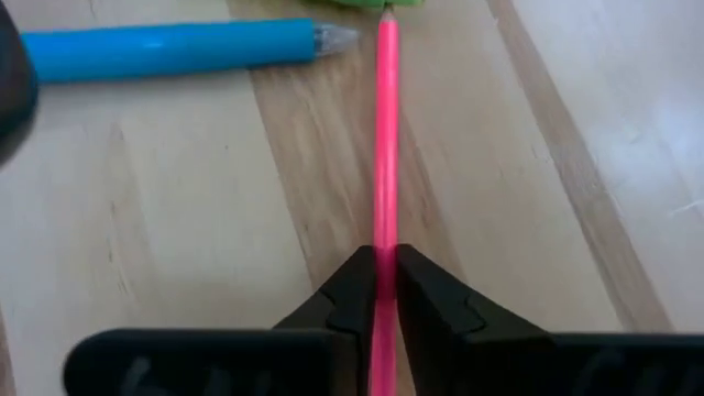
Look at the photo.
Query: In the gripper frame, what is the left/right and up/down move toward the pink pen located at (386, 143)?
Result: 0.0 centimeters to the left, 3.5 centimeters up
Query: What's the remaining forward stroke to the pink pen located at (386, 143)?
Result: 1.1 centimeters
